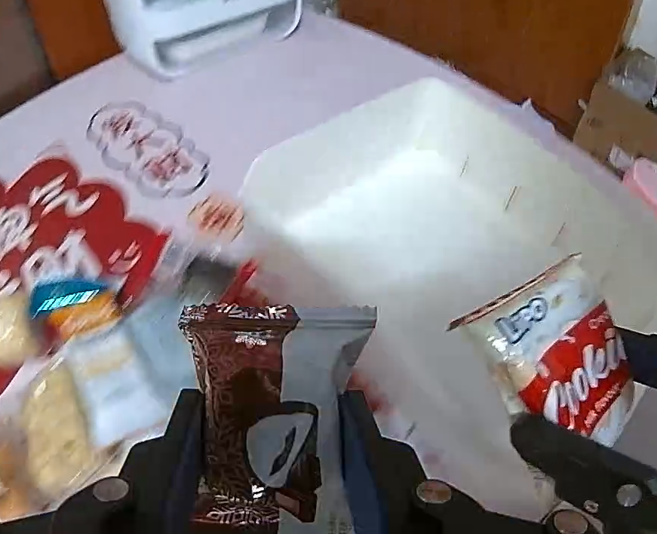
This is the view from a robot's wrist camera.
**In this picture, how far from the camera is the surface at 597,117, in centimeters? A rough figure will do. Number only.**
138

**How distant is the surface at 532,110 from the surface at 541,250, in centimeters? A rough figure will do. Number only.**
159

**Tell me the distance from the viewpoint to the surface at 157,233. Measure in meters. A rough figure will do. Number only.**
0.41

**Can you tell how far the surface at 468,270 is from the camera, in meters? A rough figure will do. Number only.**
0.40

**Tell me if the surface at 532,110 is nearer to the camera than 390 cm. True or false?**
True

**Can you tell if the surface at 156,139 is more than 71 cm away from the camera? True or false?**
False

